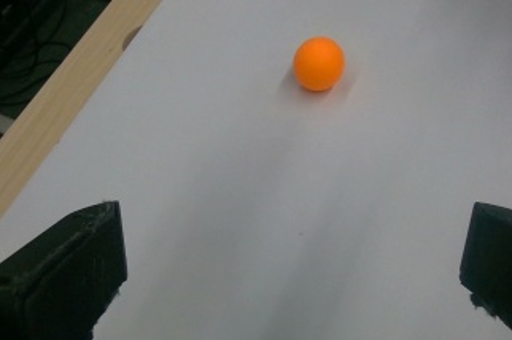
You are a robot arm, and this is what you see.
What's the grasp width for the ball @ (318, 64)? 39 millimetres
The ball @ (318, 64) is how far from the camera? 262 millimetres
